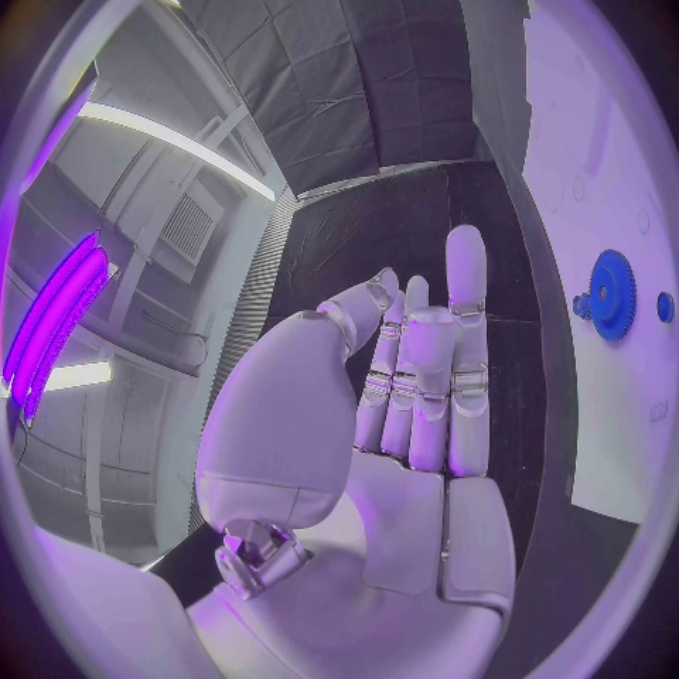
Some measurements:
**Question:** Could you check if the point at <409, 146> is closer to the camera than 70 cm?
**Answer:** nope

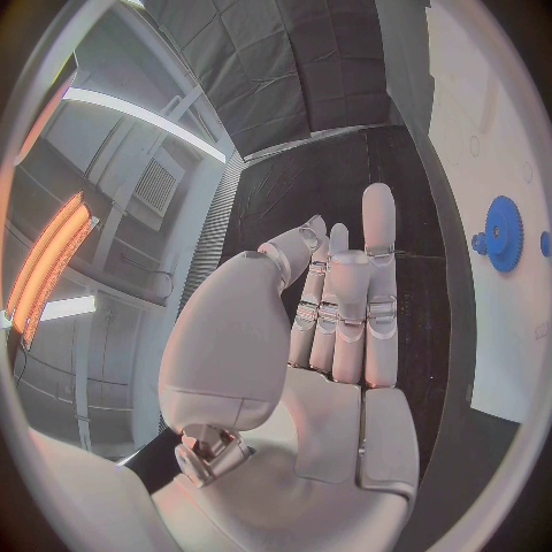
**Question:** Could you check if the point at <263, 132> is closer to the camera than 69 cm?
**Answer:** nope

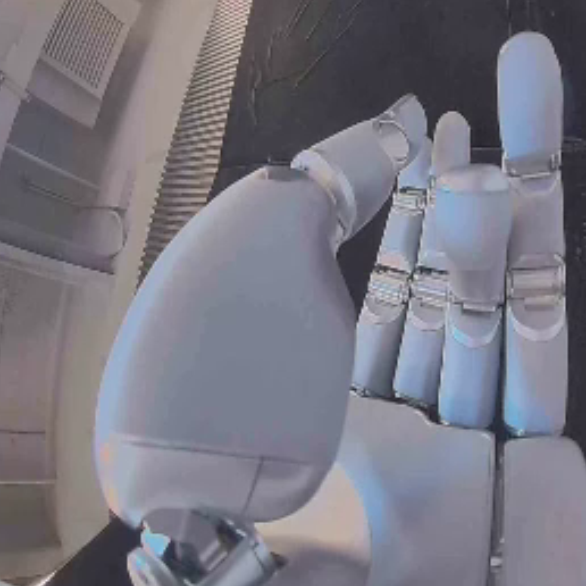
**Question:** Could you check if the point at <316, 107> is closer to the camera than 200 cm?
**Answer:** yep

